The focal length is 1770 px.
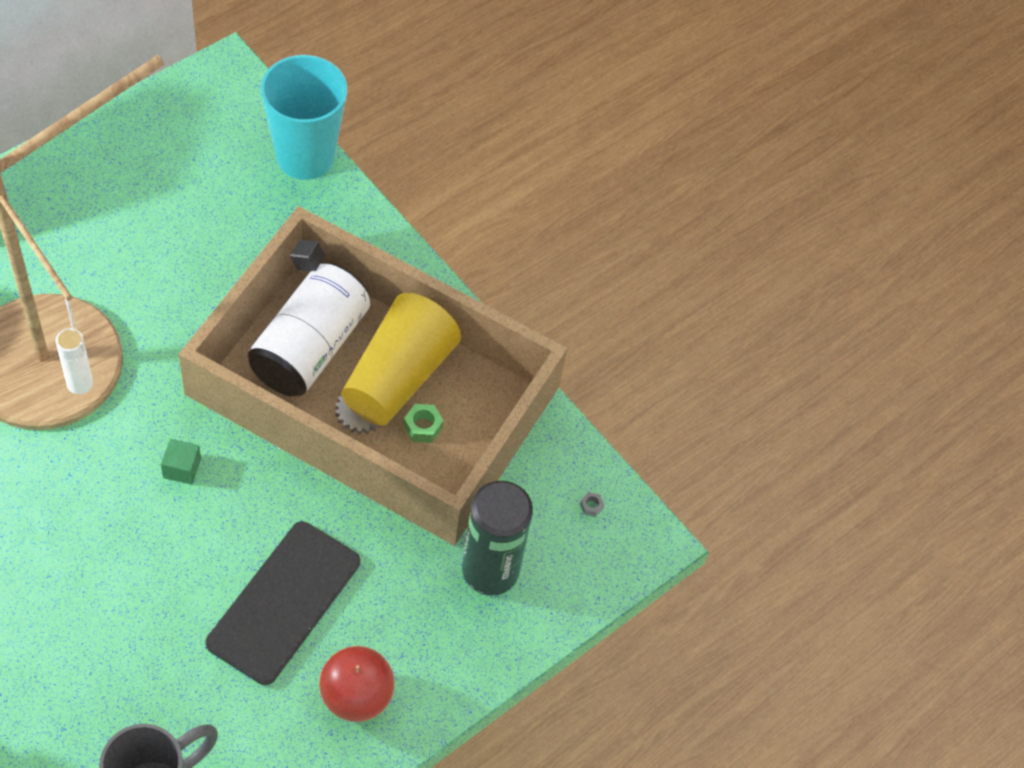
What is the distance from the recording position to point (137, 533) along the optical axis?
1.616m

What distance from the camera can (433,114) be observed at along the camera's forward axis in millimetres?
2889

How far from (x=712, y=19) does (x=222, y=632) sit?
180.6 cm

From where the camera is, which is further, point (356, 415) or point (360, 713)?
point (356, 415)

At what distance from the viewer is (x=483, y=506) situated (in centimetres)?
151.1

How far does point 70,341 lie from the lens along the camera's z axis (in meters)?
1.416

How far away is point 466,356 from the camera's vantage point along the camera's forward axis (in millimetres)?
1738

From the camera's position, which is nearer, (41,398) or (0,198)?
(0,198)

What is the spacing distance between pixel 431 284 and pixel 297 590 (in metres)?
0.319

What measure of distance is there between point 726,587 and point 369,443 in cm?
96.5

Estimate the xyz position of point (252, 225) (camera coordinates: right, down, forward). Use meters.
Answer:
(-0.263, -0.161, 1.798)

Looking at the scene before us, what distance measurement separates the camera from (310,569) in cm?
160.4

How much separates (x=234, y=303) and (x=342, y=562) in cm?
26.6

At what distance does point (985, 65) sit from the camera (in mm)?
3048

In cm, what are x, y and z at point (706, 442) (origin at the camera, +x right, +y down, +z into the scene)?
(28.8, 8.6, 262.4)

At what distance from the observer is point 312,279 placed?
169.6 centimetres

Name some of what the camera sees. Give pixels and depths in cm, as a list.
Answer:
- mug (156, 747): 147.2 cm
- battery (74, 361): 142.7 cm

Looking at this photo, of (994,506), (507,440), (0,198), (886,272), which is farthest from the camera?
(886,272)
